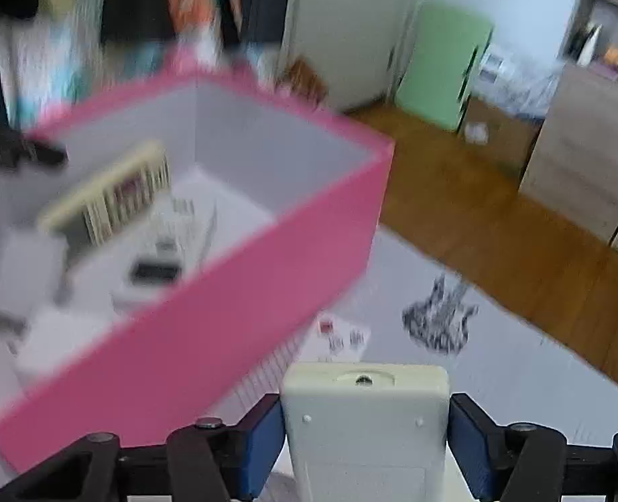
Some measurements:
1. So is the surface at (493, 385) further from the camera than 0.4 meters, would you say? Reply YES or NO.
NO
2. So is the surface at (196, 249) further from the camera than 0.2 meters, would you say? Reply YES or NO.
YES
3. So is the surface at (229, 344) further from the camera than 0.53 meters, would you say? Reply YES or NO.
NO
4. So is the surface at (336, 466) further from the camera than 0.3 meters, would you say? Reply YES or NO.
NO
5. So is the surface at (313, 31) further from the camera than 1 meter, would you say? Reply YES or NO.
YES
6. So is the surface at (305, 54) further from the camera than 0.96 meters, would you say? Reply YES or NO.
YES
